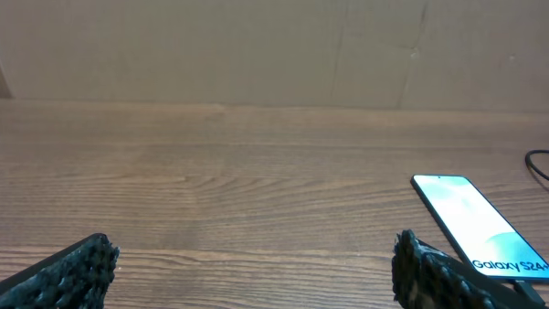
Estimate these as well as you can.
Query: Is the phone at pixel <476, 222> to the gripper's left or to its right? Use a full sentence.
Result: The phone at pixel <476, 222> lies to the gripper's right.
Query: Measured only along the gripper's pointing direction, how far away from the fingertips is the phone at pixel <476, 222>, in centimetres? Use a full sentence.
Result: The axial distance from the jaws to the phone at pixel <476, 222> is 18.9 cm.
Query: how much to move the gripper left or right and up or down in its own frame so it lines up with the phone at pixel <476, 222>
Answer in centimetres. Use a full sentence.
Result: The alignment correction needed for the phone at pixel <476, 222> in the gripper's frame is 24.7 cm right and 15.2 cm down.
